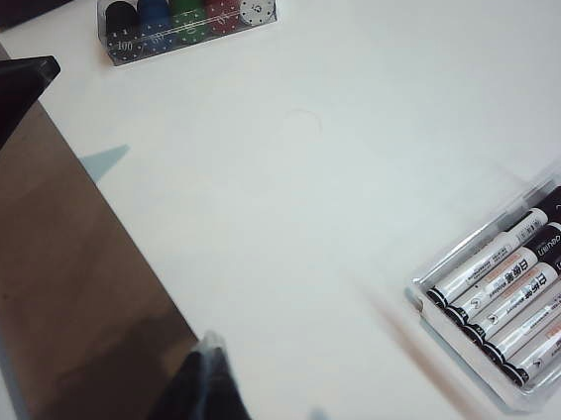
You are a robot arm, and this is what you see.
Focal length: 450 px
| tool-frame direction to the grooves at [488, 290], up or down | down |
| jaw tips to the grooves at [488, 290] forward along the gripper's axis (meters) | 0.169 |
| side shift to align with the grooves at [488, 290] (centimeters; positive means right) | 17.1 |
